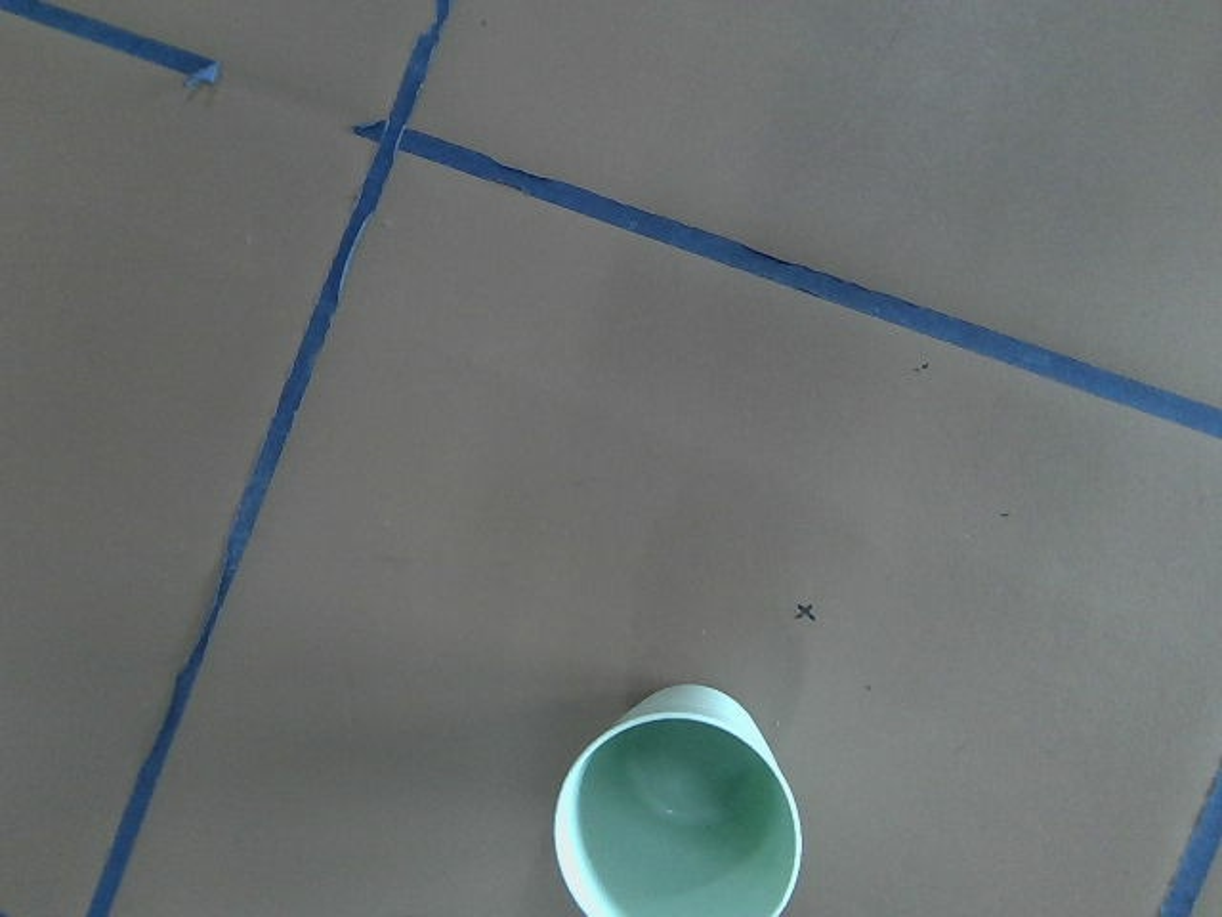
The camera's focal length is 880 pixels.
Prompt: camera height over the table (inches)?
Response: 14 inches.

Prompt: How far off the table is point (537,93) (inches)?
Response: 0 inches.

